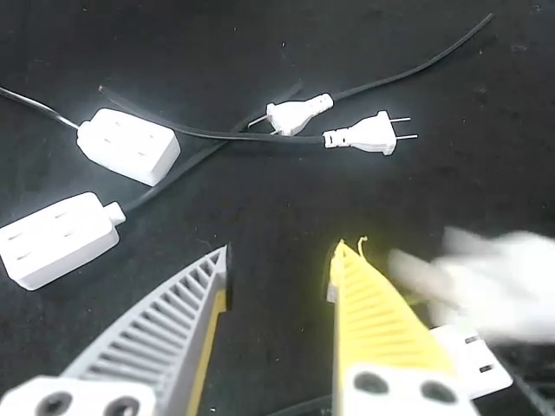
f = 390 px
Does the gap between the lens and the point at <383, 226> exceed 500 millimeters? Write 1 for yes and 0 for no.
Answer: 0
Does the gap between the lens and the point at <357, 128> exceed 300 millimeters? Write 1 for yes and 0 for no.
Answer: 0
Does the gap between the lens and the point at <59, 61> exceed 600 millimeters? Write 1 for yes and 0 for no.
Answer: 0
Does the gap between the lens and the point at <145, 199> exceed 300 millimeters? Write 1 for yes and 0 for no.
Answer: 0
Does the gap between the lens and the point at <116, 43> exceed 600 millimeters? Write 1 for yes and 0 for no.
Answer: 0
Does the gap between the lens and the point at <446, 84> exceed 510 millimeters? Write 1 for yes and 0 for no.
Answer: 0
